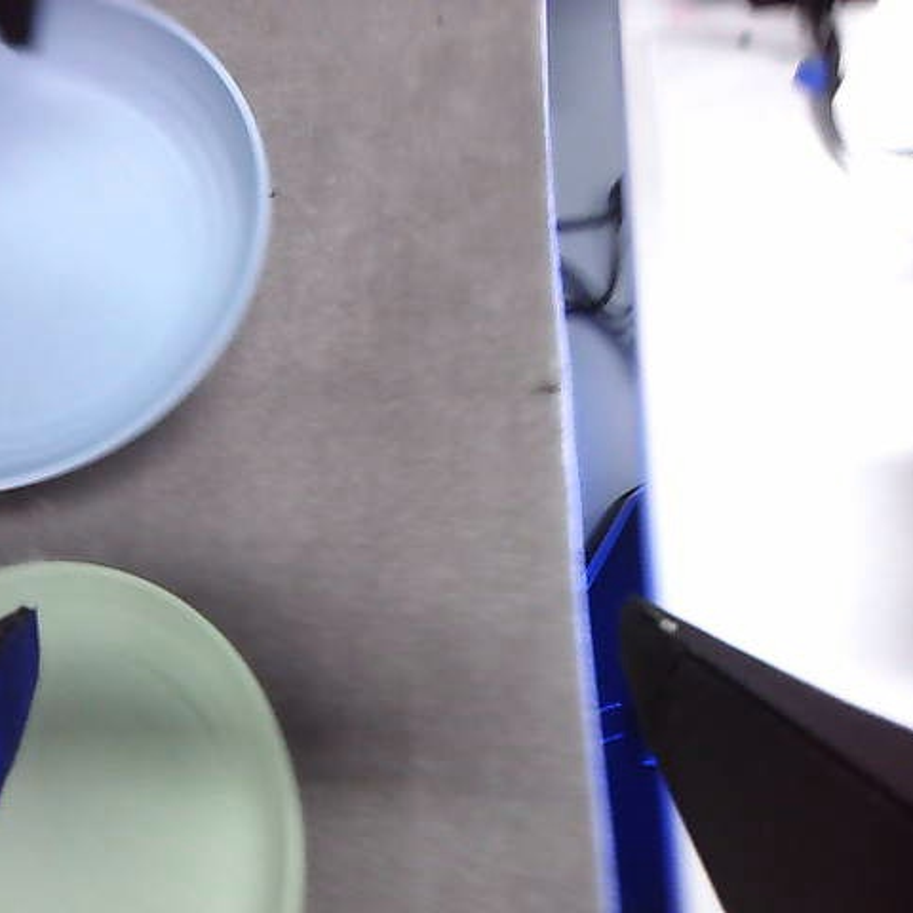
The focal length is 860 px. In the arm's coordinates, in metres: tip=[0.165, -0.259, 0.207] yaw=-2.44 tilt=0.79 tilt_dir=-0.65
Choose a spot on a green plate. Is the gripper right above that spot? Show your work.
Green plate: at (151, 799)
Spot straight below the gripper: (456, 744)
Offset right in the image: about -0.112 m
Offset up in the image: about -0.017 m
Image right, in the arm's axes = (cos(yaw), sin(yaw)) = (cos(-2.44), sin(-2.44)) = (-0.764, -0.645)
Image up, in the arm's axes = (-sin(yaw), cos(yaw)) = (0.645, -0.764)
Move = offset right * image right + offset up * image up = -0.112 * (-0.764, -0.645) + (-0.017) * (0.645, -0.764) = (0.075, 0.085) m
New position = tip + move = (0.165, -0.259) + (0.075, 0.085) = (0.240, -0.174) m
Distance to move = sqrt(0.075^2 + 0.085^2) = 0.113 m
Lined up (within 0.02 m)? 0.113 >= 0.02, so no
